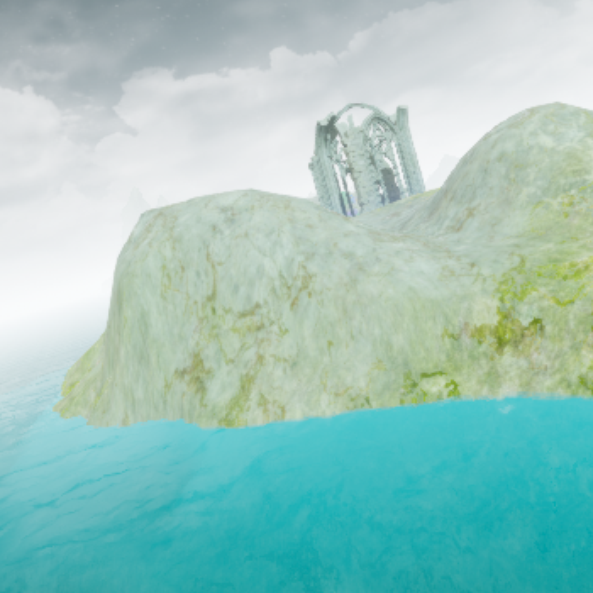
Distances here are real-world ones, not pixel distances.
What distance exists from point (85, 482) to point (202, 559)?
8523 mm

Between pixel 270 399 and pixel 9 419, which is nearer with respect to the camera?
pixel 270 399

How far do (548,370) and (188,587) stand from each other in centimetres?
1114

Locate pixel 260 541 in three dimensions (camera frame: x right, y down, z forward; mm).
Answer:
(-1106, 6664, 15113)

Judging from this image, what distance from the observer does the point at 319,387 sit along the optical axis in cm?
1800

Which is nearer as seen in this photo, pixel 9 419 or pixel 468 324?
pixel 468 324

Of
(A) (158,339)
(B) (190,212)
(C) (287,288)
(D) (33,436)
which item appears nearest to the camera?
(C) (287,288)

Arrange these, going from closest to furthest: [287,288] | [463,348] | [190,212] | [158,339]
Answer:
1. [463,348]
2. [287,288]
3. [158,339]
4. [190,212]

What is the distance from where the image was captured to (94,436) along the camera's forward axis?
2263 centimetres

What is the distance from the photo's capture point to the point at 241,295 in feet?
69.4

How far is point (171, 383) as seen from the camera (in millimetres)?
21312

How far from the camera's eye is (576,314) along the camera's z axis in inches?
617

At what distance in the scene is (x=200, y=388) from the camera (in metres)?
20.2

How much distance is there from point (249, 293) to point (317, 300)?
2.97 m

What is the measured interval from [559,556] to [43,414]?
27.6m

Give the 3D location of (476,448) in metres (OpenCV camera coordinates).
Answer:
(4.51, 3.89, 14.99)

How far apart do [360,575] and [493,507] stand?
11.6 feet

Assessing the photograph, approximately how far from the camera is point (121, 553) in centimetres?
1669

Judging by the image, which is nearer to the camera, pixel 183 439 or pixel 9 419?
pixel 183 439

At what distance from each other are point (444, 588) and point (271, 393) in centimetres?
781

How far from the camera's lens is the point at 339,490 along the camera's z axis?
15.1 m

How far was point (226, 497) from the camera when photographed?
16465mm

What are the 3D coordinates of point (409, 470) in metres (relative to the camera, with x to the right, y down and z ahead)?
(2.84, 4.57, 15.12)
